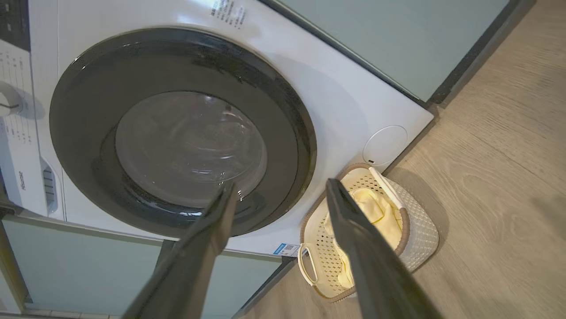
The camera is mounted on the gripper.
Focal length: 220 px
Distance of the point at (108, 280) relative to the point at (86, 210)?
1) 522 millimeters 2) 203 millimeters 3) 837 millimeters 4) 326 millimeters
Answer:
4) 326 millimeters
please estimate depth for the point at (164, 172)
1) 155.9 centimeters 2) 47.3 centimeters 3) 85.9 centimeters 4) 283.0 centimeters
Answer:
2) 47.3 centimeters
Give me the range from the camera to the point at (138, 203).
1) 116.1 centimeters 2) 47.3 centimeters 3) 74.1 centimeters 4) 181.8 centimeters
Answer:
2) 47.3 centimeters
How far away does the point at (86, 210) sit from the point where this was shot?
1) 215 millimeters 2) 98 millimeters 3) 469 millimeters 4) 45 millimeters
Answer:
3) 469 millimeters
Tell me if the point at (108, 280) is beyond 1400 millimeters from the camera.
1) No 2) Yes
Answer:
1) No
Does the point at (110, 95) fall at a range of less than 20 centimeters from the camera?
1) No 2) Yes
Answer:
1) No
